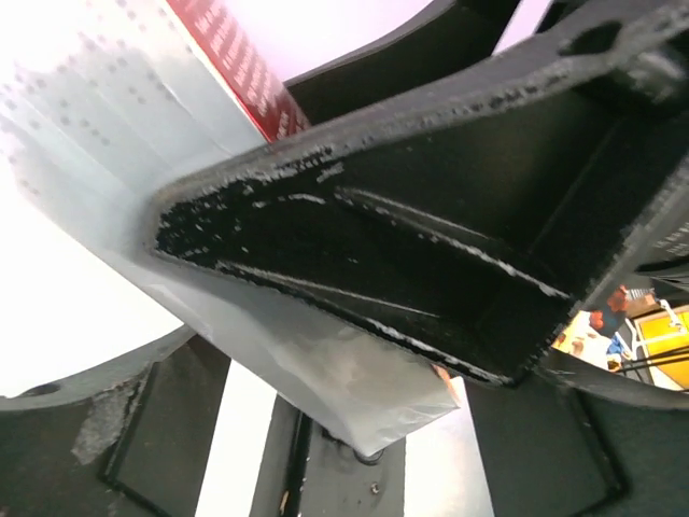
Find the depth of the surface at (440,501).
440 mm
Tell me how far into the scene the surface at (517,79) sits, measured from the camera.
65 mm
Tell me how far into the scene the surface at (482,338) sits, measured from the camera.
95 mm
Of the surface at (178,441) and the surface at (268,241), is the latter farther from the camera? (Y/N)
N
